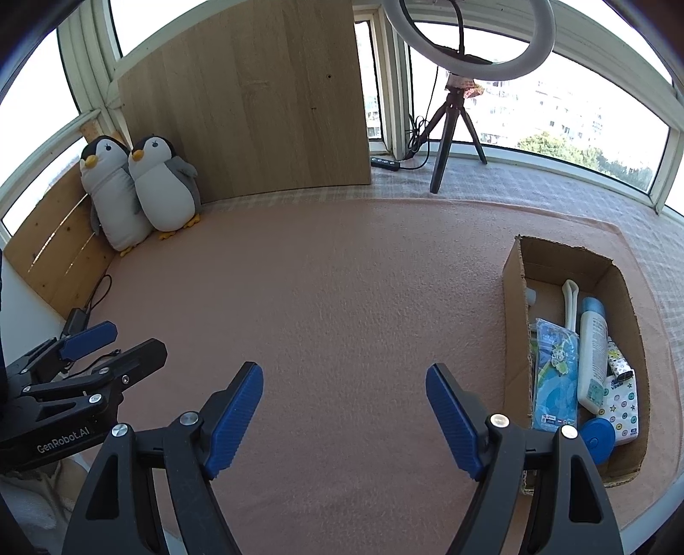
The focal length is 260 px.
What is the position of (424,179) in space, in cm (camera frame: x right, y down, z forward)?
(15.1, -21.9, 44.2)

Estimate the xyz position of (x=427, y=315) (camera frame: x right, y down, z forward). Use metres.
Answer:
(0.093, 0.021, 0.279)

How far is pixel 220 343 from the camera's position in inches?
11.70

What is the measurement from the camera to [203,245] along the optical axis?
420 millimetres

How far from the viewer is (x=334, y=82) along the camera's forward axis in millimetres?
321

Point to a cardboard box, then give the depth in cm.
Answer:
(514,273), 23.6 cm

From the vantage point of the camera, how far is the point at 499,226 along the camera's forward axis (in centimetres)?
34.4

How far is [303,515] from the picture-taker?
0.576 ft

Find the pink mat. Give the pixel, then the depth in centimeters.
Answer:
(342, 299), 30.9 centimeters

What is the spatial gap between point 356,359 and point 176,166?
1.581 ft

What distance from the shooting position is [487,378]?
0.226 m

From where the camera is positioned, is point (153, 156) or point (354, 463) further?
point (153, 156)

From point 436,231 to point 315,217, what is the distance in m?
0.189

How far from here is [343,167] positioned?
432 millimetres

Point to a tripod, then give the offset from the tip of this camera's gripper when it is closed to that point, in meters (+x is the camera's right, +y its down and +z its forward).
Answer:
(448, 132), offset (0.176, -0.311, 0.226)

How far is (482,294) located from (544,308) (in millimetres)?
85

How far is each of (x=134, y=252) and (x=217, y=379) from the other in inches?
17.43

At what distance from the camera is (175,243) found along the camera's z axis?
0.445 m

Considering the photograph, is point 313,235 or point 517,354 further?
point 313,235

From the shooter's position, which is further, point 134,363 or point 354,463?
point 354,463
